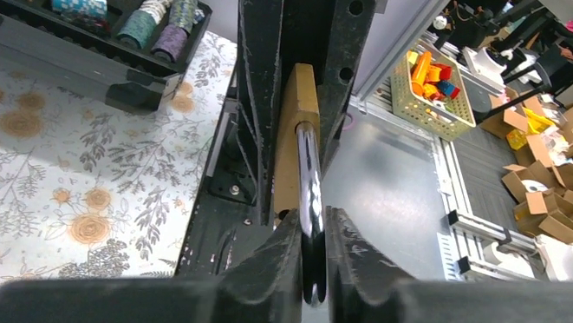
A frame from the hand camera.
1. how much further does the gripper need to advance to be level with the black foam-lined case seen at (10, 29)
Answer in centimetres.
About 24.6 cm
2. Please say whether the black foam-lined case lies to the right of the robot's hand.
No
